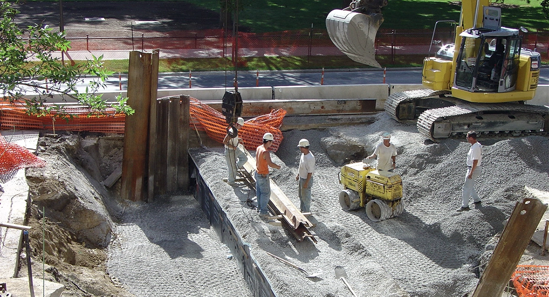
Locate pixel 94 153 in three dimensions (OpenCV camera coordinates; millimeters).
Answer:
(-4440, 119, 14148)

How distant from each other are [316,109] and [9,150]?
831 centimetres

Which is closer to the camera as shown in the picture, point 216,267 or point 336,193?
point 216,267

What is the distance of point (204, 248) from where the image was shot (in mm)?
11141

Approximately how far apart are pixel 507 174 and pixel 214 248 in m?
6.28

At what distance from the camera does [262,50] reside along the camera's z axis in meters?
25.6

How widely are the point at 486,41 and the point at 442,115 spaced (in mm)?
2149

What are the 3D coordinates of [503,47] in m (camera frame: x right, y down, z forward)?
(5.58, -2.47, 13.92)

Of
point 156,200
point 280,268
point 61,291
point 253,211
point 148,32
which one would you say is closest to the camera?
point 61,291

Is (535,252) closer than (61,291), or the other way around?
(61,291)

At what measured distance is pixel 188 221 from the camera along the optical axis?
12.4 metres

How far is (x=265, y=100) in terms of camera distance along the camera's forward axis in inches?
663

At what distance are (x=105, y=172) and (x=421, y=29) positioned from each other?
21.9 m

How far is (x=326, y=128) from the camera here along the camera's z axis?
52.7 feet

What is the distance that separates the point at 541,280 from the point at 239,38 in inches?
758

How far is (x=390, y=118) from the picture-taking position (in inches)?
633

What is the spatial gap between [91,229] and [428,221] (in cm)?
658

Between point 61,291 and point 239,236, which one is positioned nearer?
point 61,291

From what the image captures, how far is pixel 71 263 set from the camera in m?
9.76

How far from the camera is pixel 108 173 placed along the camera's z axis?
1428cm

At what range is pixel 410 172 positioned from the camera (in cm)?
1311

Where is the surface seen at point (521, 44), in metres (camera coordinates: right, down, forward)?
(6.03, -2.54, 13.98)

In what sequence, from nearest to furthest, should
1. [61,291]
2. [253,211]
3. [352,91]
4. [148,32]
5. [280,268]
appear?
[61,291]
[280,268]
[253,211]
[352,91]
[148,32]
